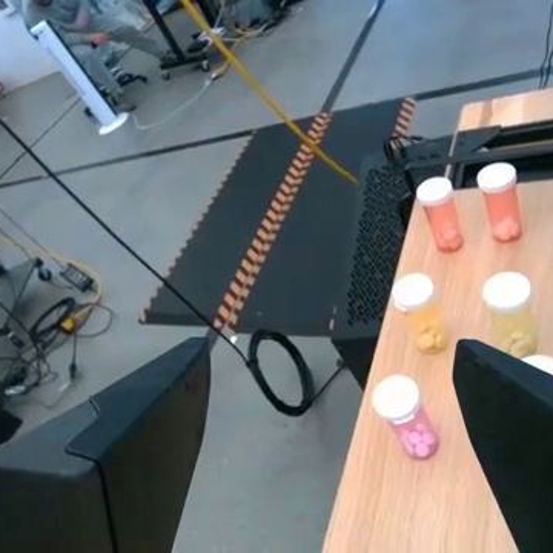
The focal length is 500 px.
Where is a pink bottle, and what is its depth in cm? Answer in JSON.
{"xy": [435, 200], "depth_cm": 37.6}
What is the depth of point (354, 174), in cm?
228.3
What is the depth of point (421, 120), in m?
2.356
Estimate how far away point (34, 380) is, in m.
2.330
